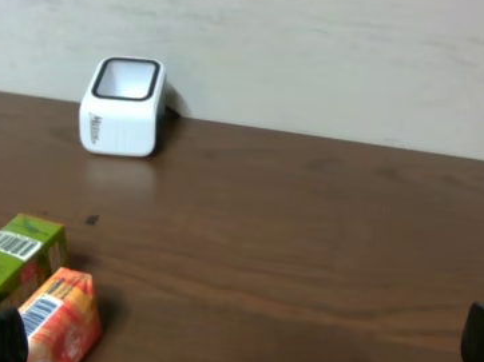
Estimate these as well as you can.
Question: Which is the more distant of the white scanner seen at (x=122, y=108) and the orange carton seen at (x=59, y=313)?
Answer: The white scanner.

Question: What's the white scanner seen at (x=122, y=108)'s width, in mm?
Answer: 91 mm.

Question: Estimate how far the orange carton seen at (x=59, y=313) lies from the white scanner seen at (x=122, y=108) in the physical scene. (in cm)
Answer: 29.3 cm.

